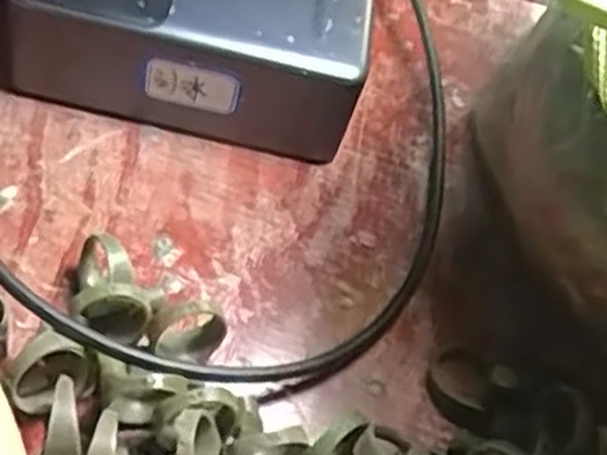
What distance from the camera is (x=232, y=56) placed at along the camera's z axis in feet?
1.017

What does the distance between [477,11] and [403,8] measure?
1.51 inches

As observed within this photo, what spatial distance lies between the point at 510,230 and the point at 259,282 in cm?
9.9

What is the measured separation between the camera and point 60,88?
0.334 m

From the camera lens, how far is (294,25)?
31.9cm

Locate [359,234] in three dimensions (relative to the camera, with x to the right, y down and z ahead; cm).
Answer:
(2.1, 0.3, 33.6)

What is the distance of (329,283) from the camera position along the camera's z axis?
1.056 feet

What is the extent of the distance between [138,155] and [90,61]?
0.128ft

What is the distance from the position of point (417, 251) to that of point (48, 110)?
0.149 m

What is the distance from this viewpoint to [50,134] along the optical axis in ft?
1.086

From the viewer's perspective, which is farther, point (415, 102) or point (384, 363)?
point (415, 102)

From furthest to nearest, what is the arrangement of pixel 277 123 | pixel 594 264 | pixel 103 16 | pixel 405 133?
1. pixel 405 133
2. pixel 277 123
3. pixel 103 16
4. pixel 594 264

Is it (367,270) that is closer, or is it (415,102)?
(367,270)

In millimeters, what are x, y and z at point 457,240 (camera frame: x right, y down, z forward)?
(58, 5, 343)

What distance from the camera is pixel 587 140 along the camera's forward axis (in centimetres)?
27.1

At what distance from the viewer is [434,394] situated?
0.304 m

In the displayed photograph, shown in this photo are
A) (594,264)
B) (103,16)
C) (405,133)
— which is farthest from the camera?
(405,133)

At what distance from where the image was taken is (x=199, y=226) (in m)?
0.323

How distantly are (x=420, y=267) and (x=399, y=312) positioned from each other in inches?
0.84

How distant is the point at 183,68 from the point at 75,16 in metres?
0.041

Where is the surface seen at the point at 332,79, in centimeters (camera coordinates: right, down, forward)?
(1.0, -5.2, 31.5)

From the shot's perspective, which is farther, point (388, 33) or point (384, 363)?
point (388, 33)

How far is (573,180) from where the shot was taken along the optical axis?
275mm
